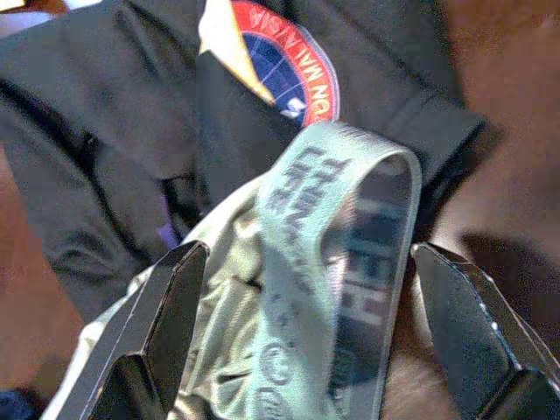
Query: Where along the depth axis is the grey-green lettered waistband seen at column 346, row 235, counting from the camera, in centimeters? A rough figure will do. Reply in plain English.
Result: The camera is separated from the grey-green lettered waistband seen at column 346, row 235 by 13cm.
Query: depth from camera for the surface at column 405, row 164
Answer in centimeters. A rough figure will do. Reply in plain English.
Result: The depth of the surface at column 405, row 164 is 12cm.
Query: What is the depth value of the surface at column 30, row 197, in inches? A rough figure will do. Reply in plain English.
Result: The z-distance from the camera to the surface at column 30, row 197 is 8in.
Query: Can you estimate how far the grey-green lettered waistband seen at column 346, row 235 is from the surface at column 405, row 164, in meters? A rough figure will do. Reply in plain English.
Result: The straight-line distance between the surface at column 405, row 164 and the grey-green lettered waistband seen at column 346, row 235 is 0.03m.
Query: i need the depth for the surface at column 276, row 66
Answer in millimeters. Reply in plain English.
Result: Looking through the camera, the surface at column 276, row 66 is about 148mm away.
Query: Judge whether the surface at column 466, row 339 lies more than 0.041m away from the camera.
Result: yep
